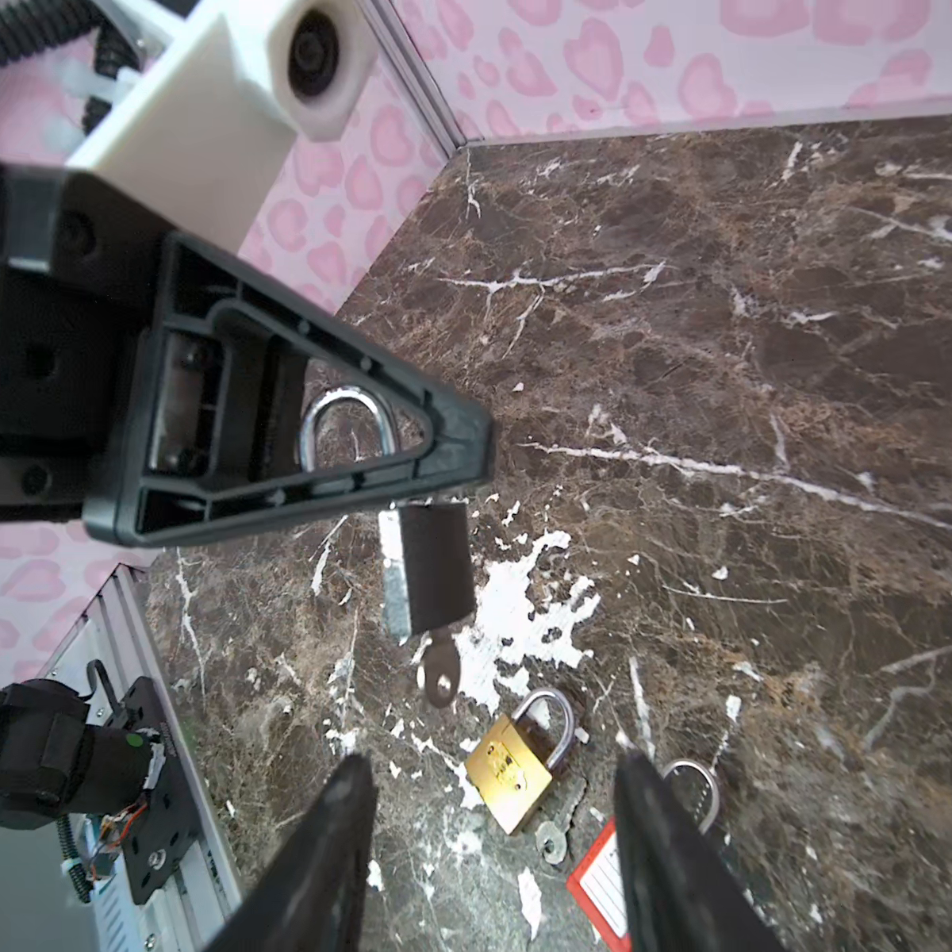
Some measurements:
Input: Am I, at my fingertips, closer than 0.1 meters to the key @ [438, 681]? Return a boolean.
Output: false
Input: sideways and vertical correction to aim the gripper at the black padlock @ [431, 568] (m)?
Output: 0.012 meters to the left / 0.010 meters up
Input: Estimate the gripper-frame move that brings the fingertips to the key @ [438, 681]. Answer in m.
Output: 0.032 meters to the left / 0.198 meters down / 0.211 meters forward
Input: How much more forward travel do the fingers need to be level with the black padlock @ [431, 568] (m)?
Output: 0.046 meters
